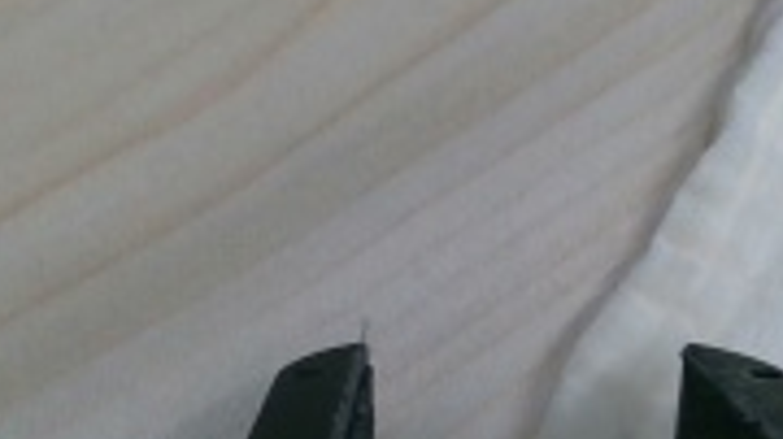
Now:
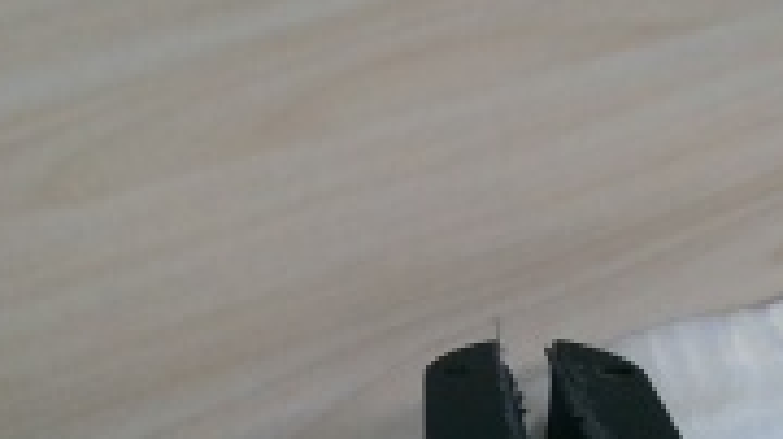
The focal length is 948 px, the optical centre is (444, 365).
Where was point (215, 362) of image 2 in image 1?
out of view
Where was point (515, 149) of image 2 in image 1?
out of view
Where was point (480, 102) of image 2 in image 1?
out of view
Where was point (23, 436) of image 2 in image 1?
out of view
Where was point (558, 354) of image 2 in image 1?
on the gripper
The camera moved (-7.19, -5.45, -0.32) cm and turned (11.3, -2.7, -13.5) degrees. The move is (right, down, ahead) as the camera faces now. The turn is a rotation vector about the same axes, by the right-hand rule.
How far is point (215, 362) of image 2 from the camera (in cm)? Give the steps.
In image 1: out of view, so can't triangulate
Estimated depth ≈ 16.0 cm
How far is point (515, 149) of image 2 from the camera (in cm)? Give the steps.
In image 1: out of view, so can't triangulate
Estimated depth ≈ 19.0 cm
